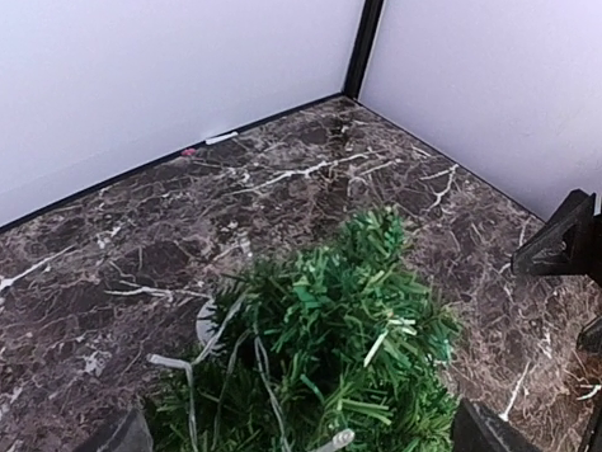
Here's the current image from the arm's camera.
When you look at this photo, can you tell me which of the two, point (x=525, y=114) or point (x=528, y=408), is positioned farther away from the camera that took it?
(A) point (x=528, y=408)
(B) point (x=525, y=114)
(B) point (x=525, y=114)
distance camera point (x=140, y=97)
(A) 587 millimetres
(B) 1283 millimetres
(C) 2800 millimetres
(A) 587 millimetres
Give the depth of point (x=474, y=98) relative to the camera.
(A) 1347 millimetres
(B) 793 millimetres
(B) 793 millimetres
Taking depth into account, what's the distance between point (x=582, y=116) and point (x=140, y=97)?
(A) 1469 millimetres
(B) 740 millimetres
(B) 740 millimetres
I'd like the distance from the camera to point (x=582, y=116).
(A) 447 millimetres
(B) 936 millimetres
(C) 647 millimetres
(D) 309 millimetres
(C) 647 millimetres
